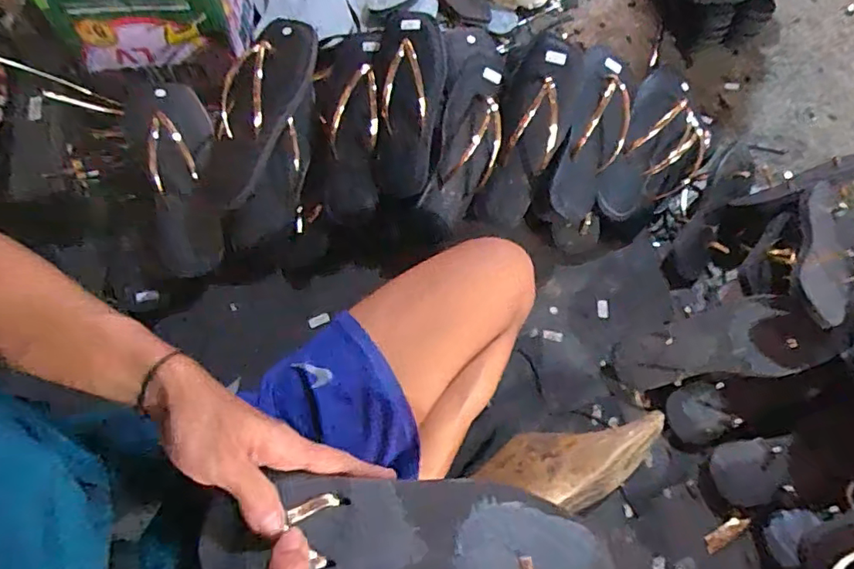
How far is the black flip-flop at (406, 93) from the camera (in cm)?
67.4
